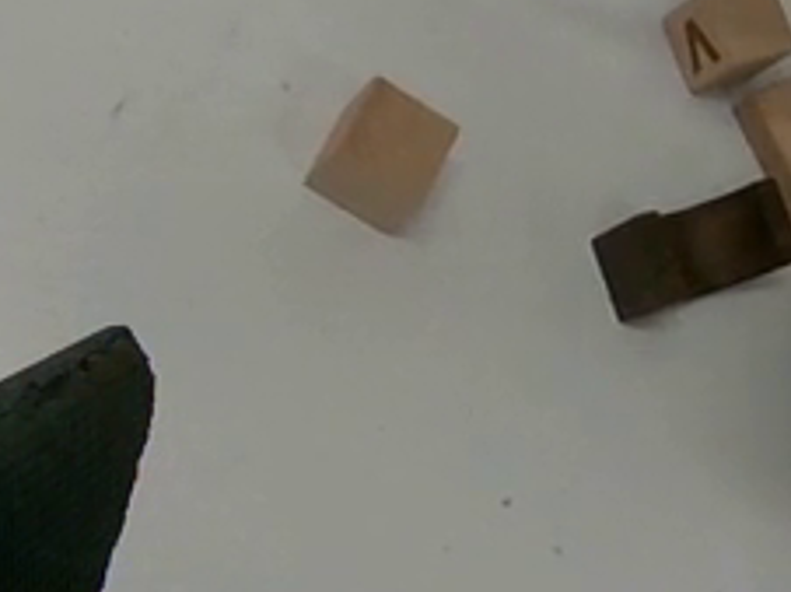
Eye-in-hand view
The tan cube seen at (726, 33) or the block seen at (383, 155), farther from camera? The tan cube.
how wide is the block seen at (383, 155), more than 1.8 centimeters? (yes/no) Yes.
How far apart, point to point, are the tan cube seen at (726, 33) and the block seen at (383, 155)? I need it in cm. Around 13.7 centimeters.
